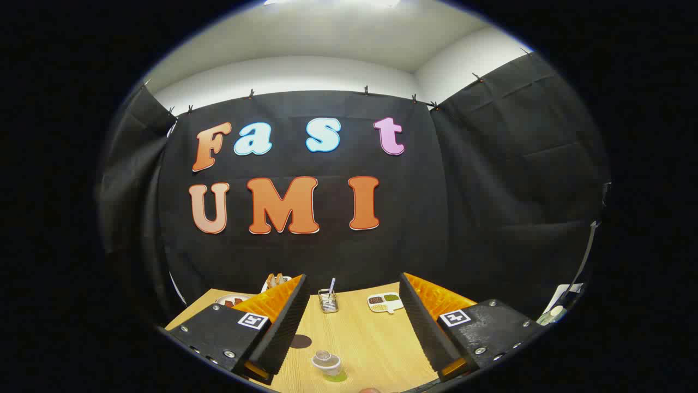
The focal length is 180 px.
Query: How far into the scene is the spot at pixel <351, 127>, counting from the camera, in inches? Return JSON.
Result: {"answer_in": 36.7}
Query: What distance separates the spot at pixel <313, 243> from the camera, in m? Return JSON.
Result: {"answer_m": 0.825}
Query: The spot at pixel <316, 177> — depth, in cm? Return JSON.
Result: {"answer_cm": 86.1}
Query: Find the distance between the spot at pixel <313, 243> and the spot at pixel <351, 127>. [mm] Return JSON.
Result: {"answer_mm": 743}
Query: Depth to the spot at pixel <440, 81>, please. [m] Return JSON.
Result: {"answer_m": 1.097}
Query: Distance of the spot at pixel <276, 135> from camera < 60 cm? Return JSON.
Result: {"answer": false}
